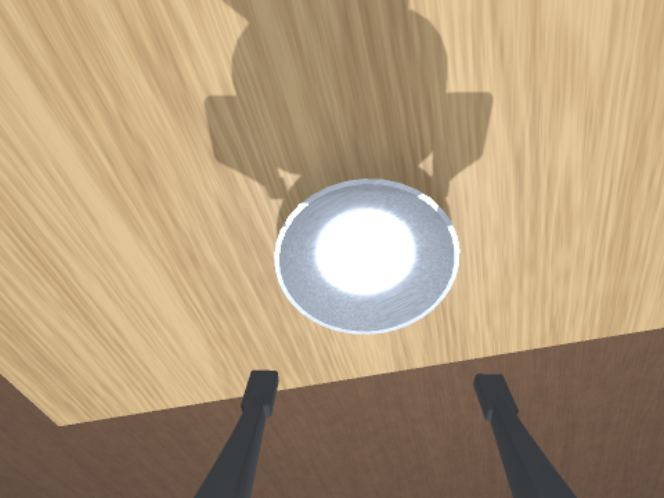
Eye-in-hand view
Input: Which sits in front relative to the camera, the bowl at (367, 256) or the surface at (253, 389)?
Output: The surface at (253, 389).
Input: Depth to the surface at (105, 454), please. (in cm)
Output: 175.1 cm.
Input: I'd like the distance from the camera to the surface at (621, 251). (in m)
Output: 0.230 m.
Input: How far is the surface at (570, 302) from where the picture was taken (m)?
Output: 0.253 m.
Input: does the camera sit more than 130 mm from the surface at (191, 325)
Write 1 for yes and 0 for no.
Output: 1
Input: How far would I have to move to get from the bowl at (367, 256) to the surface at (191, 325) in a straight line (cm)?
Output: 15.1 cm.
